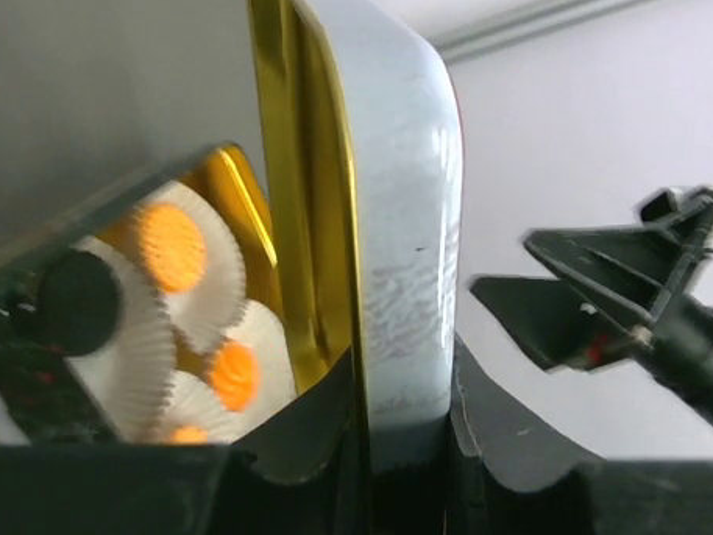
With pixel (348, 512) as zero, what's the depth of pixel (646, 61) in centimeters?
58.5
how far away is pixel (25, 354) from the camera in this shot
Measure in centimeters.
21.6
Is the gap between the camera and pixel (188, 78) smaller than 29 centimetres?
no
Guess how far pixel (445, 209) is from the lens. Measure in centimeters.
7.1
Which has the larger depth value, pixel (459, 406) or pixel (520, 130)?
pixel (520, 130)
